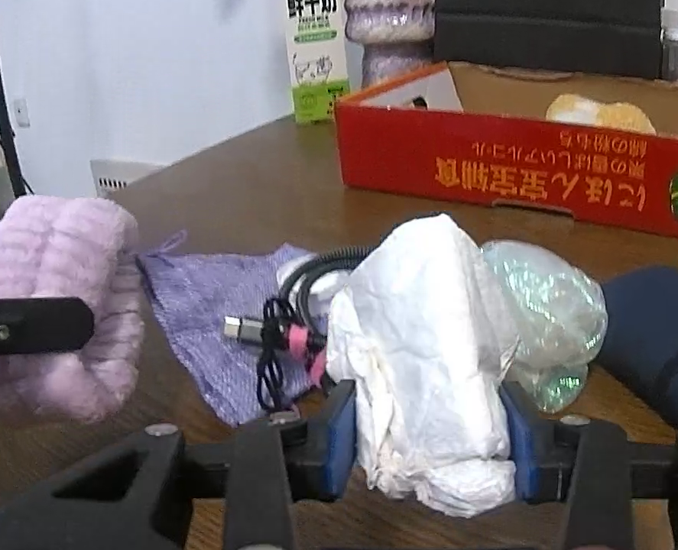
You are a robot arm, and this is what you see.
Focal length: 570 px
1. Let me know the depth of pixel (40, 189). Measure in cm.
~153.6 cm
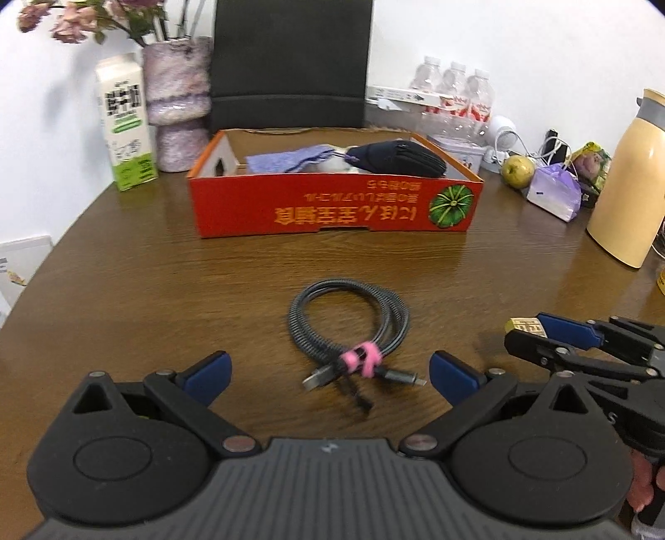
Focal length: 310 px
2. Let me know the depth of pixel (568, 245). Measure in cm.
~37.5 cm
